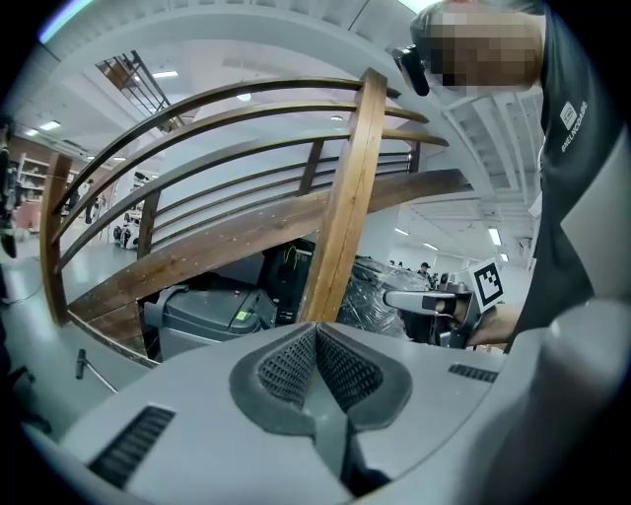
The vector from the surface at (254,207) to the surface at (258,241) has a length of 144.9 centimetres.
From where the picture was taken, the surface at (305,206) is about 75.3 centimetres away.
As far as I can tell, the surface at (448,278) is 22.7 centimetres from the camera.
